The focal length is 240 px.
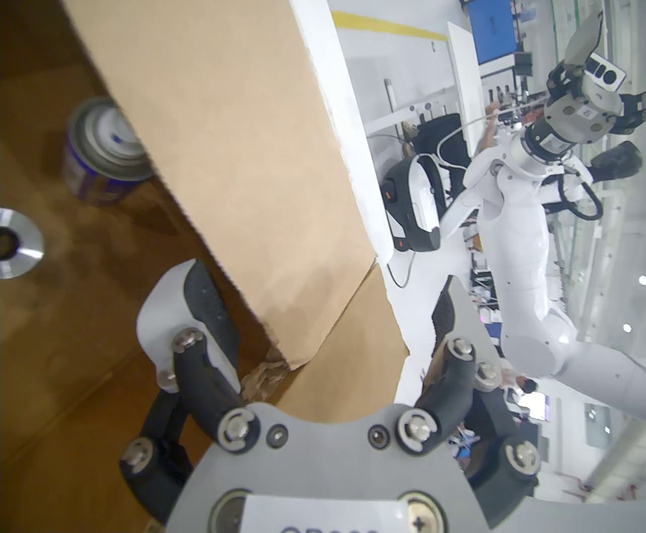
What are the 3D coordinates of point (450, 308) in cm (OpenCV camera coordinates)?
(5.4, 1.8, 10.6)

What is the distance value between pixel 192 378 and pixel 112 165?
0.115 metres

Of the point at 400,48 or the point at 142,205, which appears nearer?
the point at 142,205

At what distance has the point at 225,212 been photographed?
3.93 inches

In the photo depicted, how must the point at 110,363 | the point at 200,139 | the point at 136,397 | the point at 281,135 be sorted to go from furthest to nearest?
the point at 110,363
the point at 136,397
the point at 281,135
the point at 200,139

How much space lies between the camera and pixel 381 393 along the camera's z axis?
0.669 ft

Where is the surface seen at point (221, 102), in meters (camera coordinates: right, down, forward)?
(-0.044, -0.068, 0.097)

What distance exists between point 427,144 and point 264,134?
2313 mm

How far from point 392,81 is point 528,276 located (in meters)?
2.272

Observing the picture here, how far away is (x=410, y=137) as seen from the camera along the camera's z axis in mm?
2142

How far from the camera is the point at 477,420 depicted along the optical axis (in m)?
0.076

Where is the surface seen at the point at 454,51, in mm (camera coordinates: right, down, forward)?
(558, -961, 1006)

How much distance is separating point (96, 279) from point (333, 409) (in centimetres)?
20.5

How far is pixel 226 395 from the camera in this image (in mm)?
69

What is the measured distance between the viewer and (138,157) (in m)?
0.118

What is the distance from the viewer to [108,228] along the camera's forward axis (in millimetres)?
185

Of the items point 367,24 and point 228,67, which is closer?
point 228,67

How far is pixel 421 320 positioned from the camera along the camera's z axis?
253.8 centimetres

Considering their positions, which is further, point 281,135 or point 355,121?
point 355,121

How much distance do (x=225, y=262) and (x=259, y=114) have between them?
0.073 m

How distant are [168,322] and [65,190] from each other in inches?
6.82

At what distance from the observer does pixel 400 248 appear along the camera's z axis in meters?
1.958

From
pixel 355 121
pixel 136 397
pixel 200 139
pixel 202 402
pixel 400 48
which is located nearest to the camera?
pixel 202 402
